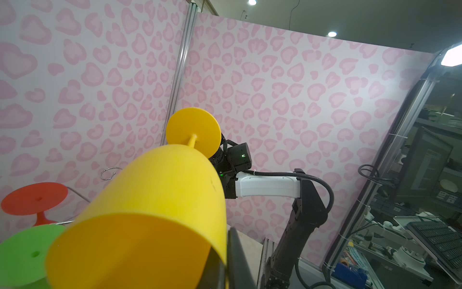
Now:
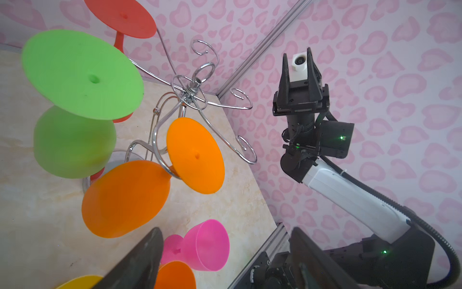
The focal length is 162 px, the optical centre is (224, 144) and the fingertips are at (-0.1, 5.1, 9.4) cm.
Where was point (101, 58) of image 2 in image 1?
[31, 239]
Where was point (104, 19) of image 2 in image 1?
[23, 212]
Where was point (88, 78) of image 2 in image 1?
[31, 256]
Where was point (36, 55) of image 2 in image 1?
out of view
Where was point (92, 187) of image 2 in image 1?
out of view
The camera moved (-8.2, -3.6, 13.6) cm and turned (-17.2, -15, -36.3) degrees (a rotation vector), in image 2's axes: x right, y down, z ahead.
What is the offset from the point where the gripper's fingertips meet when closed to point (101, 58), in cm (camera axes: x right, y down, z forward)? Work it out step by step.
Same point in image 1: (31, 239)
Lens distortion: small, but non-square pixels can throw off triangulation
Depth ≈ 14.3 cm
Right of the camera ≈ -10.9 cm
Down from the camera ≈ -7.2 cm
From the fingertips = (right, down, depth) − fingertips = (-10.9, -7.2, 14.3) − (-0.1, 5.1, 9.4) = (-10.8, -12.3, 4.9) cm
Is that point where the fingertips would close? no
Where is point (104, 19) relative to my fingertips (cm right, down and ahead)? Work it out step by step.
Same point in image 1: (23, 212)
Lens distortion: small, but non-square pixels can throw off triangulation
Depth ≈ 17.4 cm
Right of the camera ≈ -13.0 cm
Down from the camera ≈ -12.6 cm
From the fingertips = (right, down, depth) − fingertips = (-13.0, -12.6, 17.4) − (-0.1, 5.1, 9.4) = (-12.9, -17.7, 8.0) cm
Is that point where the fingertips would close? no
